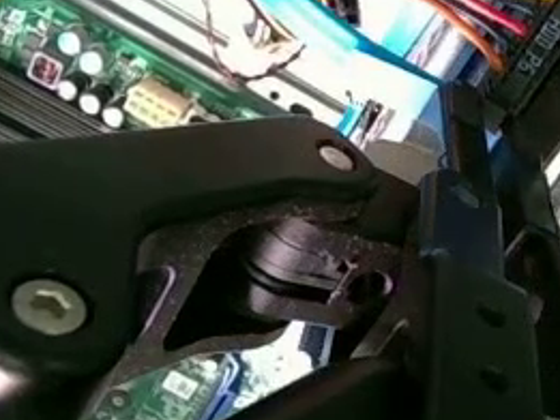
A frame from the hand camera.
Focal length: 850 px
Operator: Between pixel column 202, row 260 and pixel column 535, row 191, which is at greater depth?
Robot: pixel column 535, row 191
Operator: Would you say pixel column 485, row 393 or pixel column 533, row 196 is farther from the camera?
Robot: pixel column 533, row 196
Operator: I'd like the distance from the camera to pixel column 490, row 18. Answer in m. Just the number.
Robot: 0.143
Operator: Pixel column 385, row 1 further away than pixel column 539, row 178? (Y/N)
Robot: Y
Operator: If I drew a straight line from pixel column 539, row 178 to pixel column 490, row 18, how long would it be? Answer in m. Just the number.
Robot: 0.029
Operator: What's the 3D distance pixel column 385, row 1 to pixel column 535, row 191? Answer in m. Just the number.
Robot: 0.159
